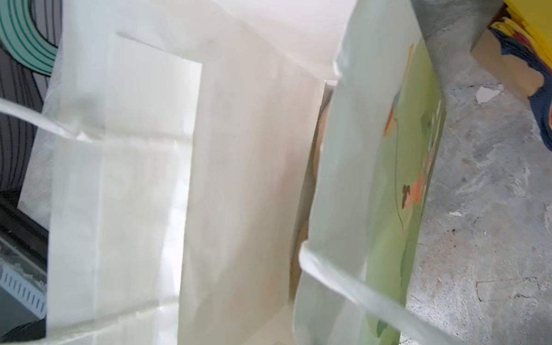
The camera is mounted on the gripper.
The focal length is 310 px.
What's the distance from my viewpoint to the spot at pixel (519,58)?
1) 23cm
2) 39cm
Answer:
1
From where the camera sits, does the spot at pixel (534,79) lie nearer than the spot at pixel (497,78)?
1) No
2) Yes
Answer:
2
Estimate the camera's range to the spot at pixel (112,176).
1) 9cm
2) 15cm
Answer:
2
What's the depth of the spot at pixel (163,157) in this frame?
1) 9cm
2) 17cm
3) 4cm
Answer:
2
How far from the camera would you say the spot at pixel (458,95) is?
1) 30cm
2) 19cm
3) 13cm
Answer:
1
what's the real distance the spot at pixel (458,95) to the spot at pixel (534,79)
1) 7cm
2) 3cm
Answer:
1
How far is it from the spot at pixel (163,157) over to the spot at pixel (453,208)?
1) 27cm
2) 39cm
Answer:
1
